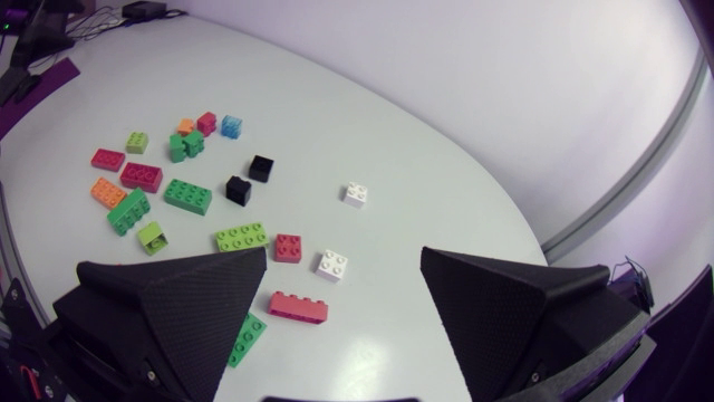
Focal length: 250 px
From this vantage point, how far off is point <215, 306>, in inches? Return JSON.
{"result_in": 2.6}
What's the camera's distance to point <300, 173>, in inches? Return JSON.
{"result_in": 16.2}
camera to point <268, 345> distance pls
Use inches. Return JSON.
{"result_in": 9.2}
Say which is more distant from the camera: point <305, 166> or point <326, 139>. Return JSON.
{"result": "point <326, 139>"}
I'd like the distance from the camera to point <537, 277>. Use inches. Return JSON.
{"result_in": 1.9}
From this vantage point, how far off is point <408, 141>, in inches? Return JSON.
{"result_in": 23.9}
